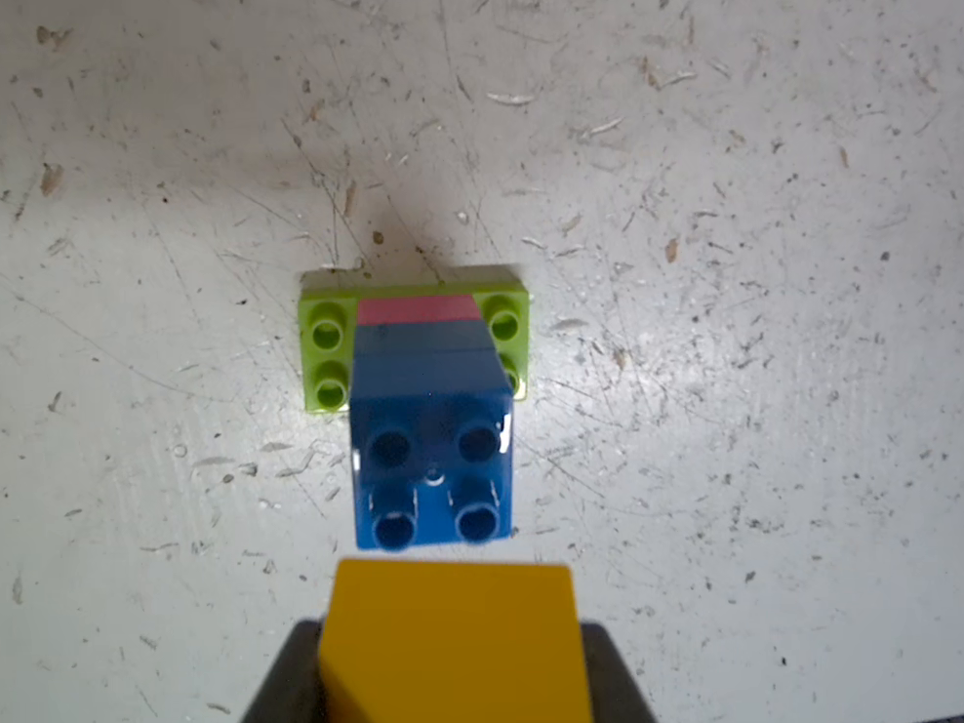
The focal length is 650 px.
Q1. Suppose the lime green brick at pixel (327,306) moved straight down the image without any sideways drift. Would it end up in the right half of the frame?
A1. no

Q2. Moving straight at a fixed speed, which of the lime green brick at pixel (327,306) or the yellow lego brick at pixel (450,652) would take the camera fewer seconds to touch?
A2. the yellow lego brick

